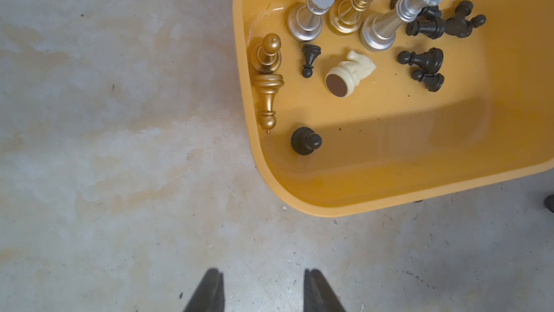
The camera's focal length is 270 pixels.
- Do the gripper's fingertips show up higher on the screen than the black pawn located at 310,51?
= no
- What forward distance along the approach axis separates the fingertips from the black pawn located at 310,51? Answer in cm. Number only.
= 15.4
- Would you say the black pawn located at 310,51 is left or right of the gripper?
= right
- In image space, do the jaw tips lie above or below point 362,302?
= above
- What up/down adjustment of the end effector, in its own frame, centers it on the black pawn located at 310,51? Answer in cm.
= up: 3.6
